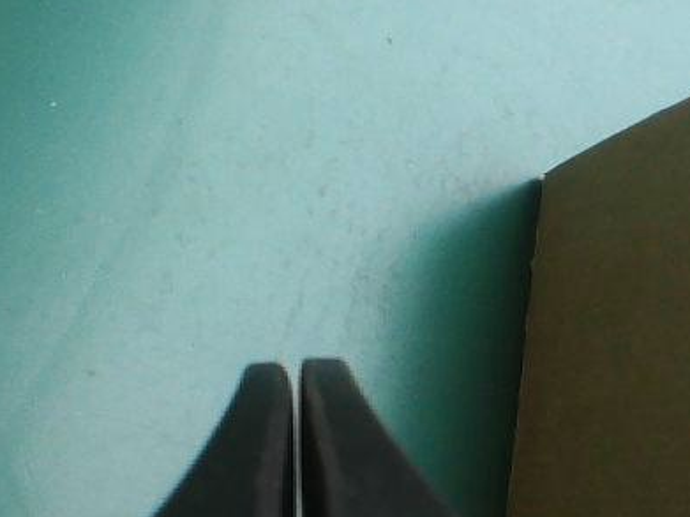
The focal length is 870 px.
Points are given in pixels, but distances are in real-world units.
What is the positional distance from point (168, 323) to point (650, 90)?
286 millimetres

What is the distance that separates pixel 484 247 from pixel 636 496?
127 millimetres

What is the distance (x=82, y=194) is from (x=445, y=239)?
150mm

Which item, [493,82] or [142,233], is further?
[493,82]

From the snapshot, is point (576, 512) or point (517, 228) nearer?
point (576, 512)

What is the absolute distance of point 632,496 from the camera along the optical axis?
0.274m

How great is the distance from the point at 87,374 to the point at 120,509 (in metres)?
0.042

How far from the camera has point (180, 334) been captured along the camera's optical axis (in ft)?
0.975

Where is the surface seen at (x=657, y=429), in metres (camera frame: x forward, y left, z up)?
(0.273, -0.092, -0.050)

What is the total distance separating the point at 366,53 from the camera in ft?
1.208

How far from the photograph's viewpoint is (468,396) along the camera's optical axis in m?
0.349

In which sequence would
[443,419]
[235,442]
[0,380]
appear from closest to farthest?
[235,442], [0,380], [443,419]

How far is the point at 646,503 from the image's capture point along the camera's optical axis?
0.874ft

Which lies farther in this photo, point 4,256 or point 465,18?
point 465,18

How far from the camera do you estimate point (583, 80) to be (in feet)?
1.409

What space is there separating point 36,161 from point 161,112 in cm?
5.0

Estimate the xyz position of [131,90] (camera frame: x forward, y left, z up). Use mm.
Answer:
(310, 78, 61)

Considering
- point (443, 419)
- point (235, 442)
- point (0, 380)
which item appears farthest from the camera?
point (443, 419)

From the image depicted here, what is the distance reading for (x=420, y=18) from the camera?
38.8 centimetres

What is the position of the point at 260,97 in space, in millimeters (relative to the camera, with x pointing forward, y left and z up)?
(337, 33, 63)

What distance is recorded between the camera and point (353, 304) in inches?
13.14

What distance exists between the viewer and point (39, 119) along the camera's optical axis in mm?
291
